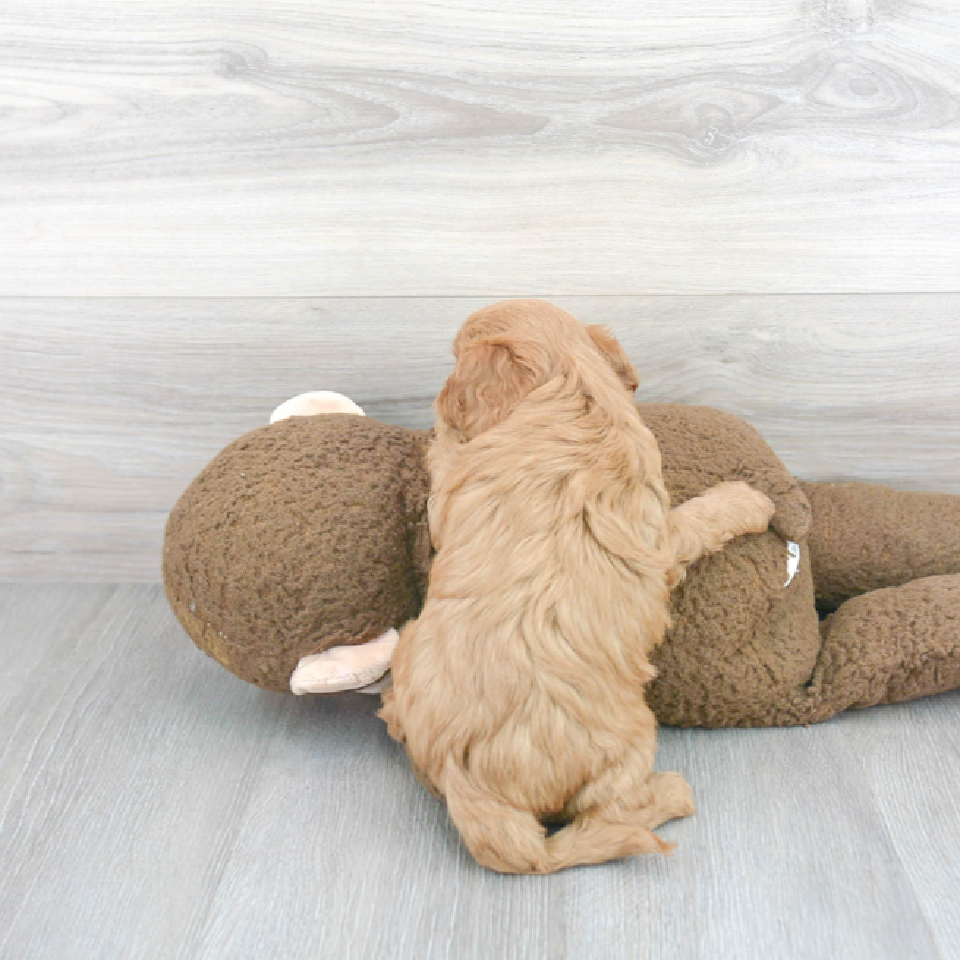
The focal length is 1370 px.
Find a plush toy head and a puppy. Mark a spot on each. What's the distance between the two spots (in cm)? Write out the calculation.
Plush toy head: at (301, 543), depth ≈ 65.4 cm
Puppy: at (548, 595), depth ≈ 59.4 cm
Gap in the image plane ≈ 11.9 cm
Depth gap = 65.4 − 59.4 = 6.0 cm
Straight-line distance = √(gap in the image plane² + depth gap²) = √(11.9² + 6.0²) = 13.3 cm
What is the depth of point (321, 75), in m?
0.751
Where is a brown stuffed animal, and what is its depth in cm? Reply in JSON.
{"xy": [743, 607], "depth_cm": 67.6}
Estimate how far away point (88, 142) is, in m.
0.768
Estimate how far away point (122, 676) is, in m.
0.760
